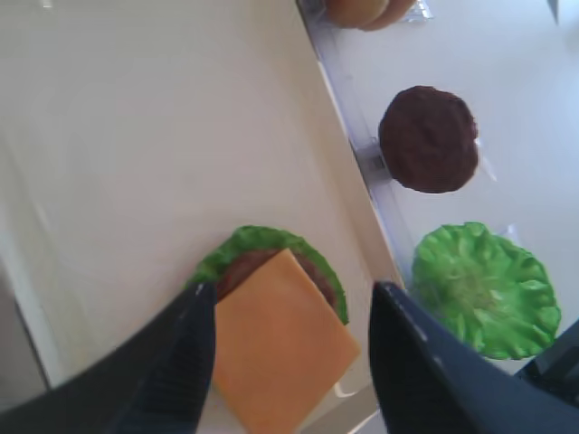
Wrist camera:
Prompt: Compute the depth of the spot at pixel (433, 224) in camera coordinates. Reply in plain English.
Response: Measured from the camera, the spot at pixel (433, 224) is 42.8 cm away.

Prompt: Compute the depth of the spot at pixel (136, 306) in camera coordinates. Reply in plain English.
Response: Measured from the camera, the spot at pixel (136, 306) is 28.1 cm away.

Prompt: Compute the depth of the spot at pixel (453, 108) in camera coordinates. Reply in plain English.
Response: Measured from the camera, the spot at pixel (453, 108) is 33.0 cm away.

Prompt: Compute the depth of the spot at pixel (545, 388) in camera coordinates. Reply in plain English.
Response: Measured from the camera, the spot at pixel (545, 388) is 46.1 cm away.

